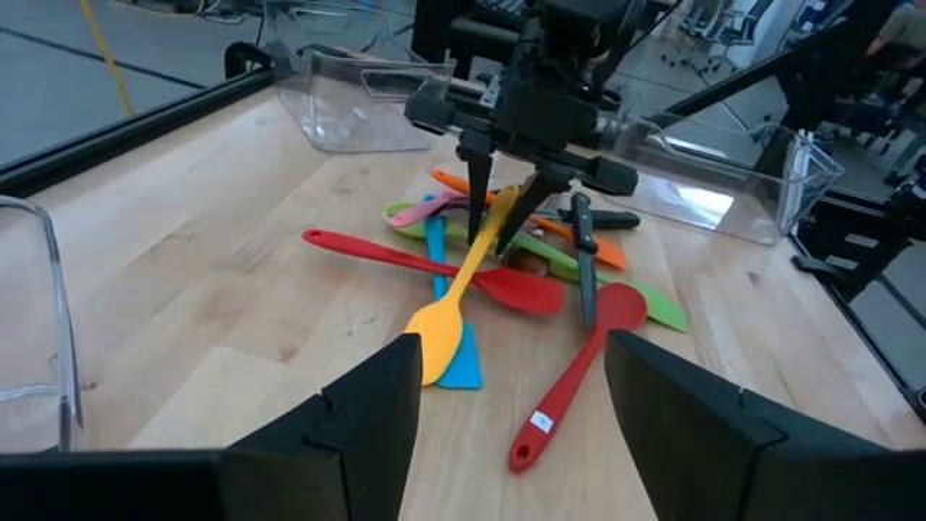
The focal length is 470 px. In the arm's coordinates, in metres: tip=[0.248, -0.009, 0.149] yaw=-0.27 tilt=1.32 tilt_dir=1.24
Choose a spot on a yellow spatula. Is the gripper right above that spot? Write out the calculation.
Yellow spatula: pixel (436, 323)
Going straight down, the gripper lands: below the image
Offset right in the image ≈ 0.001 m
Offset up in the image ≈ 0.163 m
Image right, in the arm's axes = (cos(yaw), sin(yaw)) = (cos(-0.27), sin(-0.27)) = (0.964, -0.267)
Image up, in the arm's axes = (-sin(yaw), cos(yaw)) = (0.267, 0.964)
Move = offset right * image right + offset up * image up = 0.001 * (0.964, -0.267) + 0.163 * (0.267, 0.964) = (0.044, 0.157) m
Goal = tip + move = (0.248, -0.009) + (0.044, 0.157) = (0.292, 0.148) m
Length of the move = sqrt(0.044^2 + 0.157^2) = 0.163 m
Lined up (within 0.02 m)? 0.163 >= 0.02, so no
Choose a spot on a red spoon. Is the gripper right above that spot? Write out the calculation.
Red spoon: pixel (622, 303)
Going straight down, the gripper lands: below the image
Offset right in the image ≈ 0.151 m
Offset up in the image ≈ 0.216 m
Image right, in the arm's axes = (cos(yaw), sin(yaw)) = (cos(-0.27), sin(-0.27)) = (0.964, -0.267)
Image up, in the arm's axes = (-sin(yaw), cos(yaw)) = (0.267, 0.964)
Move = offset right * image right + offset up * image up = 0.151 * (0.964, -0.267) + 0.216 * (0.267, 0.964) = (0.203, 0.168) m
Goal = tip + move = (0.248, -0.009) + (0.203, 0.168) = (0.451, 0.159) m
Length of the move = sqrt(0.203^2 + 0.168^2) = 0.264 m
Lined up (within 0.02 m)? 0.264 >= 0.02, so no
